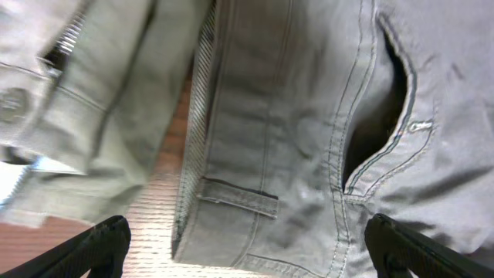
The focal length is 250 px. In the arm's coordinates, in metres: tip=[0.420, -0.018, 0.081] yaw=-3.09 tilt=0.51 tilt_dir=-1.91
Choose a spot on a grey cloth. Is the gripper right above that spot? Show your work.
Grey cloth: at (279, 151)
Going straight down, the gripper lands at: (223, 189)
Gap right in the image ≈ 0.039 m
Gap up in the image ≈ 0.026 m
Image right, in the arm's axes = (cos(yaw), sin(yaw)) = (cos(-3.09), sin(-3.09)) = (-0.999, -0.052)
Image up, in the arm's axes = (-sin(yaw), cos(yaw)) = (0.052, -0.999)
Move = gap right × image right + gap up × image up = 0.039 × (-0.999, -0.052) + 0.026 × (0.052, -0.999) = (-0.038, -0.028) m
Goal = tip + move = (0.420, -0.018) + (-0.038, -0.028) = (0.382, -0.046) m
Distance to move = √((-0.038)² + (-0.028)²) = 0.047 m
Lined up (within 0.02 m)? 0.047 ≥ 0.02, so no
